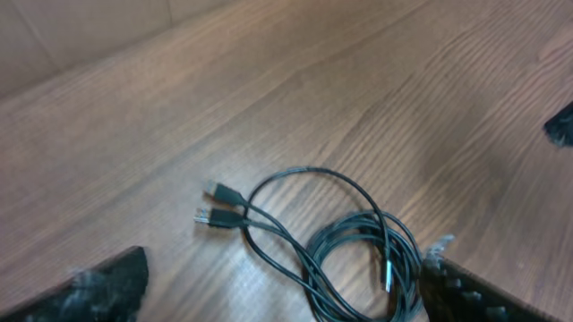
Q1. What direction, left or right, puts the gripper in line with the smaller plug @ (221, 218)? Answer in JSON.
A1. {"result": "left"}

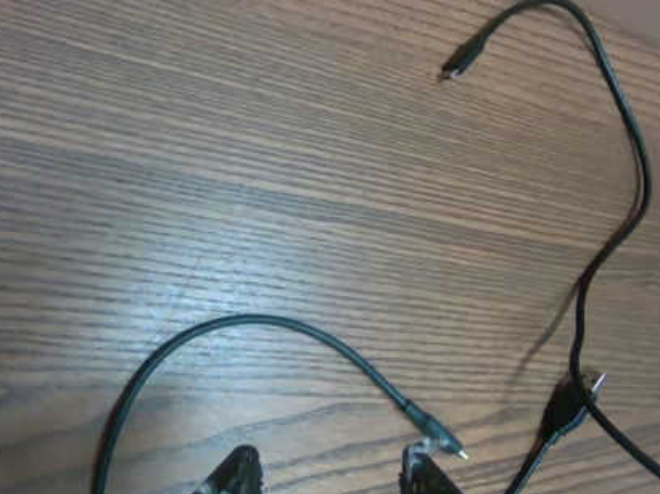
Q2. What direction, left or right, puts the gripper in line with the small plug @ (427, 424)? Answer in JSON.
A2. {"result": "right"}

